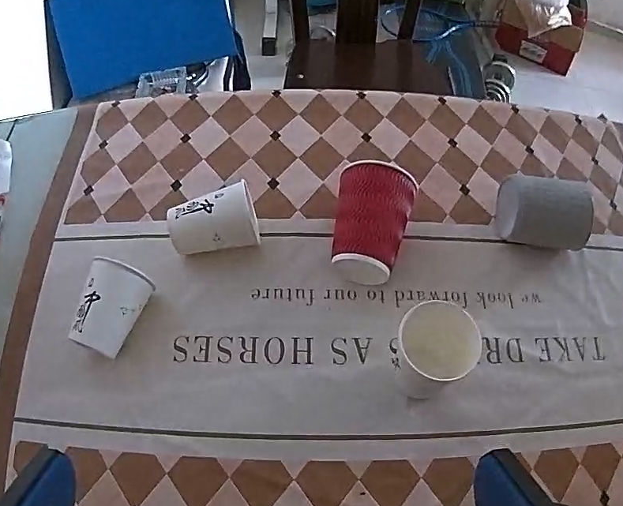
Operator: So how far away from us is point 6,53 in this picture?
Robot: It's about 83.6 cm away.
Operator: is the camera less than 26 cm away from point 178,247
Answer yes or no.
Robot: No.
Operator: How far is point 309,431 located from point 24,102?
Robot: Estimated: 97.3 cm.
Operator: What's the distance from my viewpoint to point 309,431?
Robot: I'd say 44.5 cm.
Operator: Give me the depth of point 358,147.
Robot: Maybe 64.0 cm.
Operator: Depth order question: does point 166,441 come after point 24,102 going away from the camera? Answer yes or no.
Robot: No.
